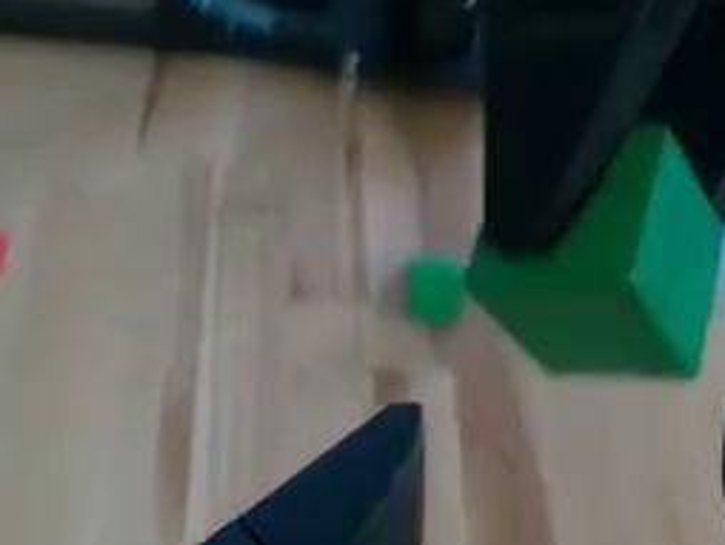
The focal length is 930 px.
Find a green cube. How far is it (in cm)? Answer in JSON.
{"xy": [603, 306], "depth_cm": 14.0}
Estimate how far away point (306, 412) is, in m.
0.471
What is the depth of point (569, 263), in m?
0.140
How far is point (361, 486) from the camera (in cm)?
8.2
